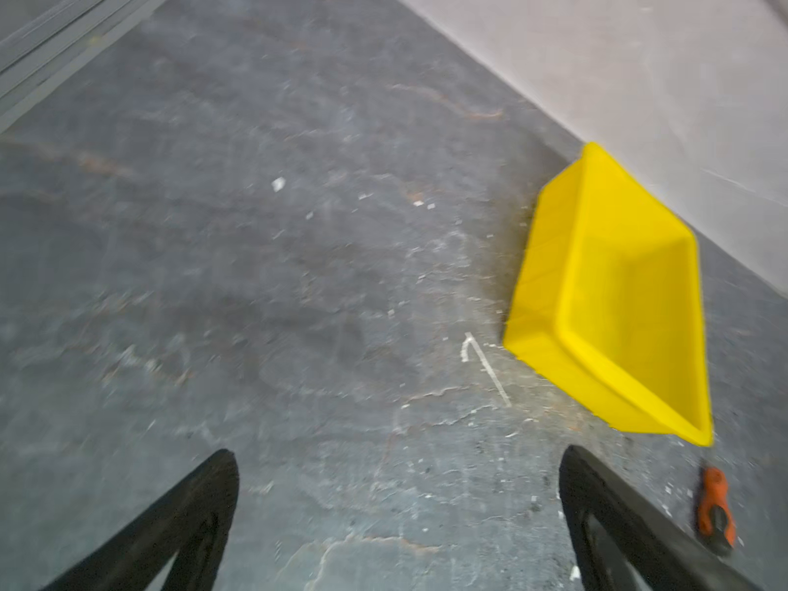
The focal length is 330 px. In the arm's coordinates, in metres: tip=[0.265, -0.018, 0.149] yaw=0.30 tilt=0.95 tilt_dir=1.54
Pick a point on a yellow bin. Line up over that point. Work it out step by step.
Yellow bin: at (606, 314)
Spot straight below the gripper: (305, 458)
Offset right in the image ≈ 0.332 m
Offset up in the image ≈ 0.135 m
Image right, in the arm's axes = (cos(yaw), sin(yaw)) = (cos(0.30), sin(0.30)) = (0.955, 0.296)
Image up, in the arm's axes = (-sin(yaw), cos(yaw)) = (-0.296, 0.955)
Move = offset right × image right + offset up × image up = 0.332 × (0.955, 0.296) + 0.135 × (-0.296, 0.955) = (0.277, 0.227) m
New position = tip + move = (0.265, -0.018) + (0.277, 0.227) = (0.542, 0.209) m
Length of the move = √(0.277² + 0.227²) = 0.358 m
Lined up before the move (within 0.02 m)? 0.358 ≥ 0.02, so no
